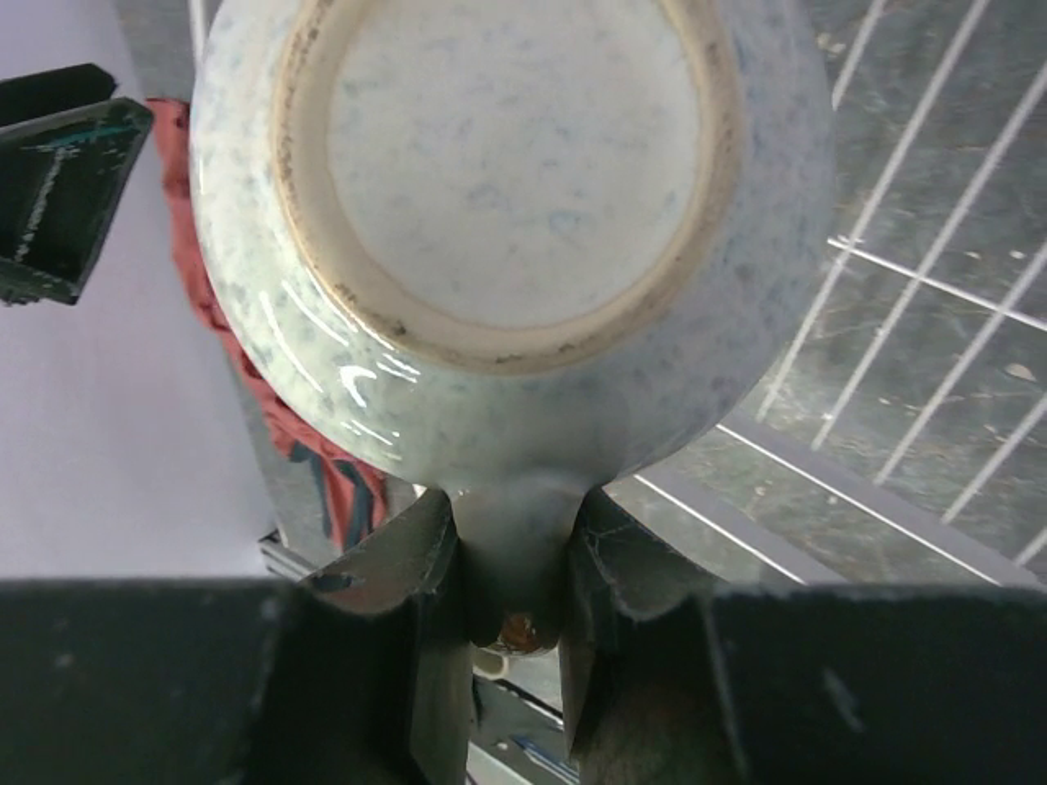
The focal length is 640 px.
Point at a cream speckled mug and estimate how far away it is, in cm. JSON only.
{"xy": [514, 236], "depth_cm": 7.4}
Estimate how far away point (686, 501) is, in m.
0.380
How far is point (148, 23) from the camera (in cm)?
56.0
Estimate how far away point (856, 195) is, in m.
0.263
